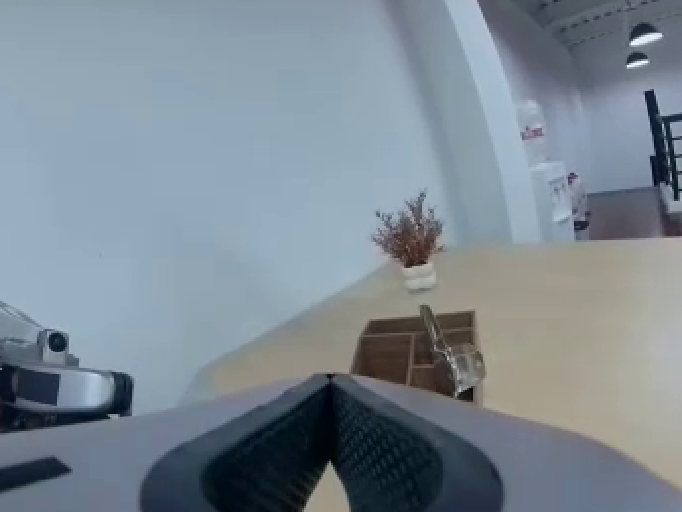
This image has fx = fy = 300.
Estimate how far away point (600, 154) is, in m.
3.033
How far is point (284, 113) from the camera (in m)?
0.906
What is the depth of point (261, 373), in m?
0.655
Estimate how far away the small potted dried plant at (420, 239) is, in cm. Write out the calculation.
Actual span ≈ 16.0 cm
Edge pixels: (391, 257), (443, 227)
Span in the image = √((443 − 391)² + (257 − 227)²) = 60 px
Distance = focal length × actual span ÷ span in the image = 300 × 16.0 ÷ 60 = 80.0 cm
